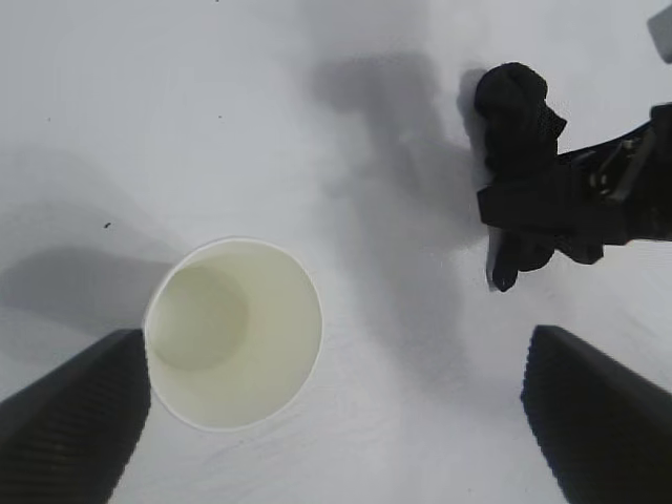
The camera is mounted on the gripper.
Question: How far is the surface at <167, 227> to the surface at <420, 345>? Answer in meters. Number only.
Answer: 0.17

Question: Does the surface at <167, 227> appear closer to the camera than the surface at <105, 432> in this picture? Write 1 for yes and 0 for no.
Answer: 0

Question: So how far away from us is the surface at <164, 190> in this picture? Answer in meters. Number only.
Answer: 0.28

